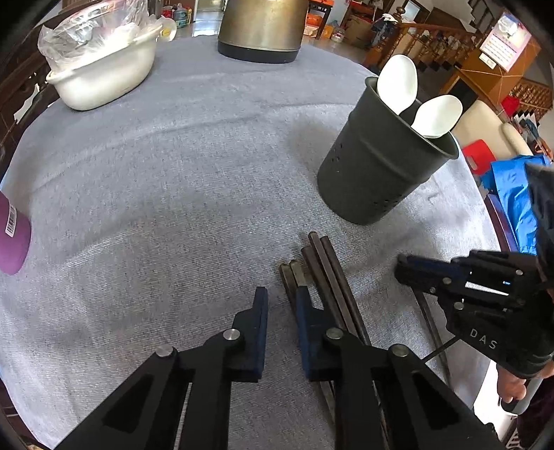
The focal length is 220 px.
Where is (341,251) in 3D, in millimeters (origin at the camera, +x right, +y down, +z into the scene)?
(49, 20, 161)

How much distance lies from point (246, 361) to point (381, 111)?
0.136 metres

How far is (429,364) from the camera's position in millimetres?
132

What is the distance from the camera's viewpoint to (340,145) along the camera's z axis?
0.477 ft

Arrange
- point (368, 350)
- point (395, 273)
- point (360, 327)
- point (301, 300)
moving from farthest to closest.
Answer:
point (395, 273), point (360, 327), point (301, 300), point (368, 350)

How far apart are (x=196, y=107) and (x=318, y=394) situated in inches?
11.29

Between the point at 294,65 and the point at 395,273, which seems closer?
the point at 395,273

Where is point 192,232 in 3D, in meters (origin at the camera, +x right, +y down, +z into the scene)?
(-0.059, 0.005, 0.143)

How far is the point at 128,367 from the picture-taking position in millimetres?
90

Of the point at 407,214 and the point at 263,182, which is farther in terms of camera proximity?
the point at 407,214

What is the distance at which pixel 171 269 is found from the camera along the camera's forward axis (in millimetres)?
128

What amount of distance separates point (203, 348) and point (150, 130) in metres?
0.205

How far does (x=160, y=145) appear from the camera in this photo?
171 mm

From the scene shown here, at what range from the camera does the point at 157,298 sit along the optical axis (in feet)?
0.384

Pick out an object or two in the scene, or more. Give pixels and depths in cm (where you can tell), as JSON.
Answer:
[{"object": "purple bottle", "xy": [10, 239]}, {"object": "tabletop", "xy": [174, 172], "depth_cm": 16.1}, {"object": "white basin", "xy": [103, 80]}, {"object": "brass-coloured kettle", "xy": [260, 26]}, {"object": "black utensil holder", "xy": [381, 172], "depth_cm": 12.4}]

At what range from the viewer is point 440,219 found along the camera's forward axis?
215 mm

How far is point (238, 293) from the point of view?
0.131 metres
